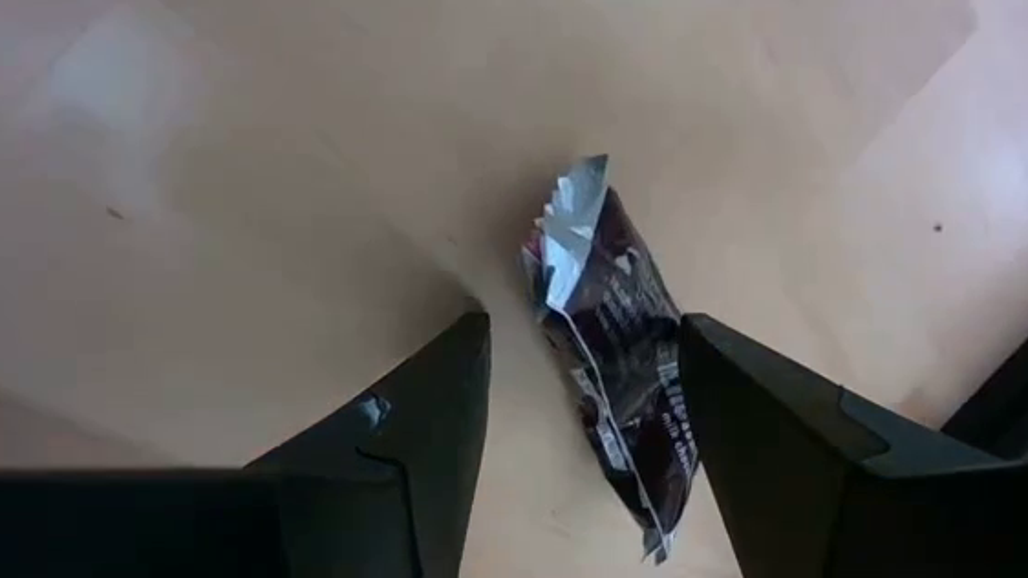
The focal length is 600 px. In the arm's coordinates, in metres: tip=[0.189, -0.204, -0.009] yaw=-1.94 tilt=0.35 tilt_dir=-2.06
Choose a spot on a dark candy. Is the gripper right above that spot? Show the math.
Dark candy: at (610, 359)
Going straight down, the gripper lands at: (600, 345)
Error right in the image ≈ -0.002 m
Error up in the image ≈ 0.002 m
Image right, in the arm's axes = (cos(yaw), sin(yaw)) = (cos(-1.94), sin(-1.94)) = (-0.361, -0.933)
Image up, in the arm's axes = (-sin(yaw), cos(yaw)) = (0.933, -0.361)
Move = error right · image right + error up · image up = -0.002 · (-0.361, -0.933) + 0.002 · (0.933, -0.361) = (0.003, 0.001) m
Goal = tip + move = (0.189, -0.204) + (0.003, 0.001) = (0.192, -0.203) m
Distance to move = √(0.003² + 0.001²) = 0.003 m
Lined up (within 0.02 m)? 0.003 < 0.02, so yes
